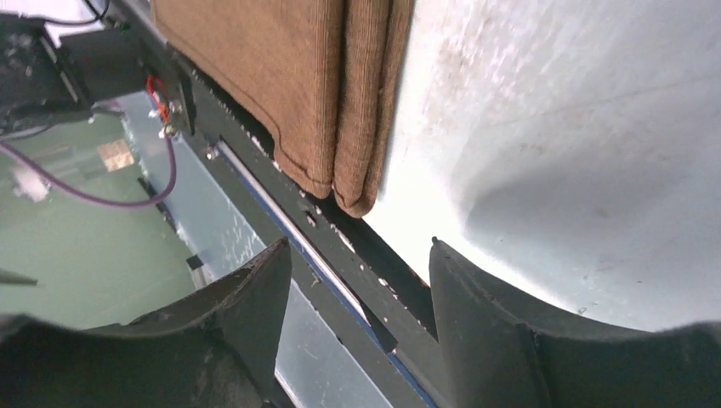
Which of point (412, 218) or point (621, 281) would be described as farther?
point (412, 218)

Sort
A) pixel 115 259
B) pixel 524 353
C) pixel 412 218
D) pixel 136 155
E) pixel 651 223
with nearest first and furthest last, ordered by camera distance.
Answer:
pixel 524 353 → pixel 651 223 → pixel 412 218 → pixel 136 155 → pixel 115 259

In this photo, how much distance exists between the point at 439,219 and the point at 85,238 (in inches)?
56.56

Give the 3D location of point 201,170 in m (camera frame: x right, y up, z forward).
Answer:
(-0.186, 0.039, 0.418)

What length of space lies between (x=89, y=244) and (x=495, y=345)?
1505mm

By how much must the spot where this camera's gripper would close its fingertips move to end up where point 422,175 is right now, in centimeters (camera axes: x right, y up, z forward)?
(2.6, 2.9, 0.7)

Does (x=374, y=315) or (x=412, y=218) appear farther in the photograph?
(x=374, y=315)

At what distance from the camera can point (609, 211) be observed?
10.4 cm

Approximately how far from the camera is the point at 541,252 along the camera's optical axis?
0.418 ft

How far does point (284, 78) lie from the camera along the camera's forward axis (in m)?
0.196

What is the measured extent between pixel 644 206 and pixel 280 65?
171 mm

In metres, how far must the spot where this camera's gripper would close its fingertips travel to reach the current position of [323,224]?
0.099

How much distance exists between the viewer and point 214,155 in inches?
13.75

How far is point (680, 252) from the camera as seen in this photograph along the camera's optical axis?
0.095 metres

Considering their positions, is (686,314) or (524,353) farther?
(686,314)

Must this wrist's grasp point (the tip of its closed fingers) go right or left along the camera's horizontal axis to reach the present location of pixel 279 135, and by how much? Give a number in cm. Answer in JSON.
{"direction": "left", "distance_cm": 4.8}

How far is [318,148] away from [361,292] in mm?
114

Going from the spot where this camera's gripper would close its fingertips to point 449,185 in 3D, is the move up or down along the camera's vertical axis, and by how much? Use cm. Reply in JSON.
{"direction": "up", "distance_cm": 2.4}

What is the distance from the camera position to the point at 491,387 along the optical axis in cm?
7.7

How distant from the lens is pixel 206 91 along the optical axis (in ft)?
1.000

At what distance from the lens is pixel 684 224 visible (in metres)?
0.091

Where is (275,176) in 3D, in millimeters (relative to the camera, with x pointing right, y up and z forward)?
(-66, 21, 272)

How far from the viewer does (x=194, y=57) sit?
28.3cm

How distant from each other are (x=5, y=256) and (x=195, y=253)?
0.811m

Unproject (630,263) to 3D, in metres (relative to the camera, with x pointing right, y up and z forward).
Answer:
(0.078, -0.017, 0.106)

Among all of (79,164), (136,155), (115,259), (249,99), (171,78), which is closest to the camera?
(249,99)

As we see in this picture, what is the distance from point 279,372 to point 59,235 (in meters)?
1.017
